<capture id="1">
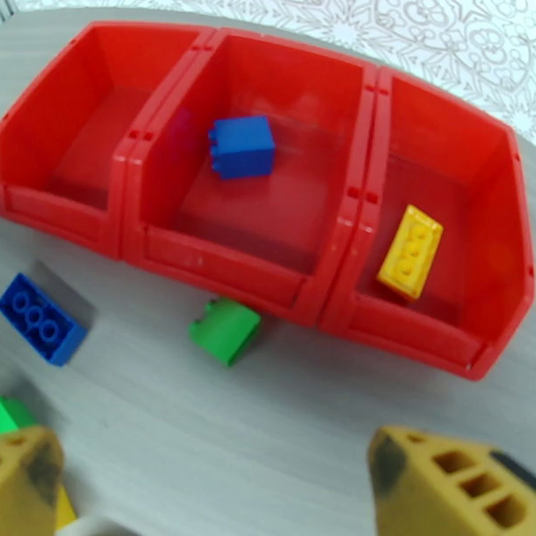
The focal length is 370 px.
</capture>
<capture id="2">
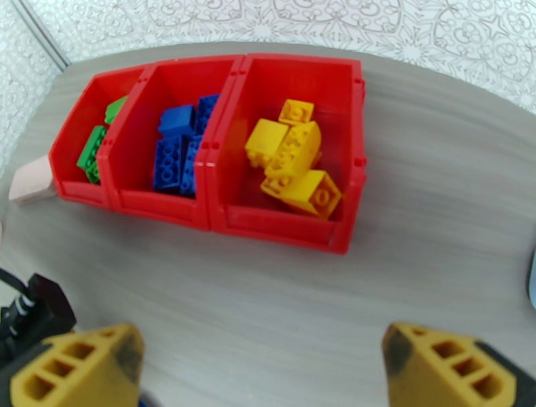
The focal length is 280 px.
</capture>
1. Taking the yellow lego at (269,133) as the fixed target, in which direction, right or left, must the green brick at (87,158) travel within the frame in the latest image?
Right.
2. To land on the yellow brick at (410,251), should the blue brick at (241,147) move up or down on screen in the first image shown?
Down.
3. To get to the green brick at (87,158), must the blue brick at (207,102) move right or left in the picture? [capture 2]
Left.
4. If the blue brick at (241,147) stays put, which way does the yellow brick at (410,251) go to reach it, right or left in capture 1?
Left.
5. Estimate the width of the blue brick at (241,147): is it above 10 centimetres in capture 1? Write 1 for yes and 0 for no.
0
